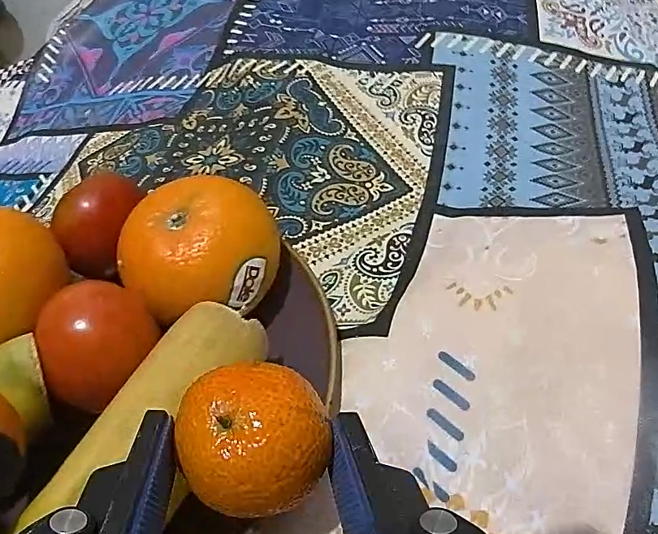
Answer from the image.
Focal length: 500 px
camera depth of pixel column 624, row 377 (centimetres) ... 14
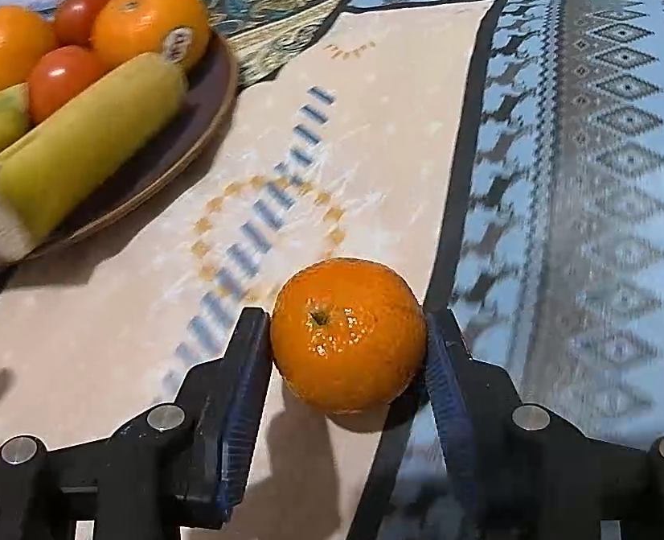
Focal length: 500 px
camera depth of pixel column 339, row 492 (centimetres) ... 13
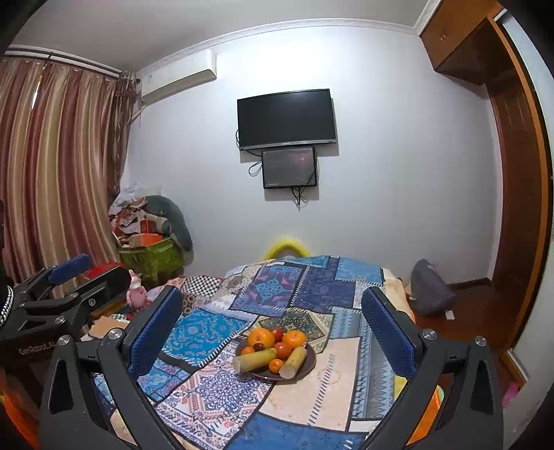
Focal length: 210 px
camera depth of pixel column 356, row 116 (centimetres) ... 136
